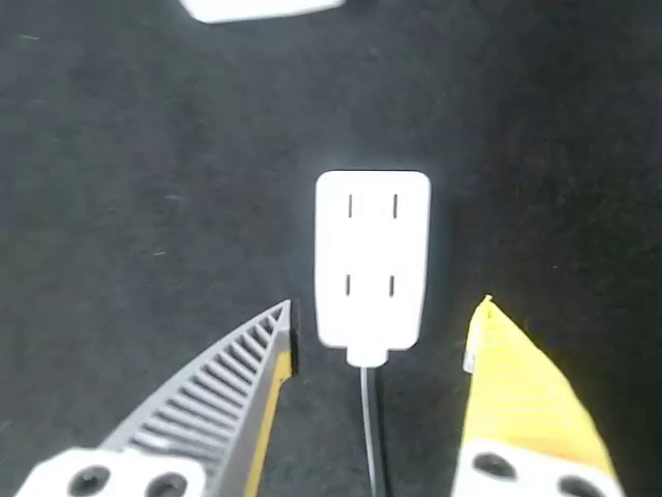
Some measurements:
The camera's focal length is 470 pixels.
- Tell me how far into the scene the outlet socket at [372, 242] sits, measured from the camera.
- 127 mm
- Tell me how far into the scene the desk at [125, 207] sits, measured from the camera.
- 156 mm
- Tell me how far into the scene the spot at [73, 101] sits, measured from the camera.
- 159 mm
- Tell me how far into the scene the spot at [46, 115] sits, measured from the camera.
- 160 mm
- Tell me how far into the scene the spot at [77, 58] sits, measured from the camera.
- 159 mm
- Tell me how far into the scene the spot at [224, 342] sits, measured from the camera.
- 105 mm
